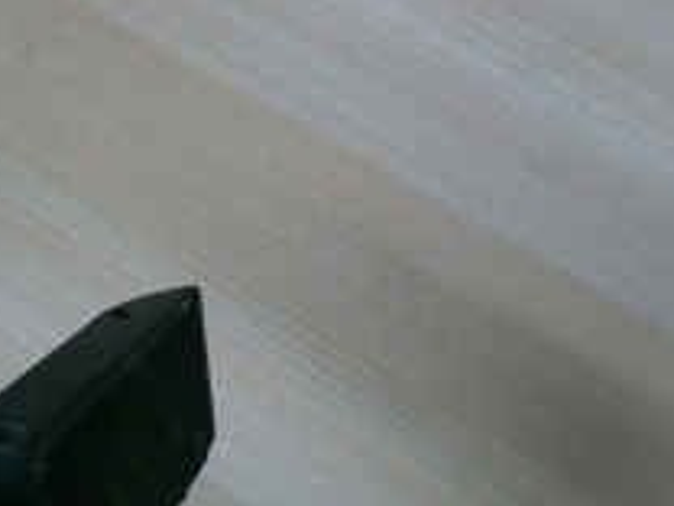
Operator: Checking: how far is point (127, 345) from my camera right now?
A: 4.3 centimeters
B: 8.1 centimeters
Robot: B: 8.1 centimeters
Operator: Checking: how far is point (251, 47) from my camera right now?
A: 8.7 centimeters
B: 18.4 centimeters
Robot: B: 18.4 centimeters
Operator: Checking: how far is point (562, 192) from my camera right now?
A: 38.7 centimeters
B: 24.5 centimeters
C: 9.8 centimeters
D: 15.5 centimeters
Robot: D: 15.5 centimeters
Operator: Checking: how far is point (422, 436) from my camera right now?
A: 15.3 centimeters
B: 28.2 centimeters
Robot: A: 15.3 centimeters
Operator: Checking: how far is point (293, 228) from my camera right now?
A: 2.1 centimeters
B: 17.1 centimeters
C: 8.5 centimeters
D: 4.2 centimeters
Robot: B: 17.1 centimeters
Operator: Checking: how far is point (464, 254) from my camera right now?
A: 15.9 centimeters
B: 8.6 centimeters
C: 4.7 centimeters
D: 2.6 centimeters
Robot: A: 15.9 centimeters
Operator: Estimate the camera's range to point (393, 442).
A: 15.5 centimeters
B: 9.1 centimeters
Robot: A: 15.5 centimeters
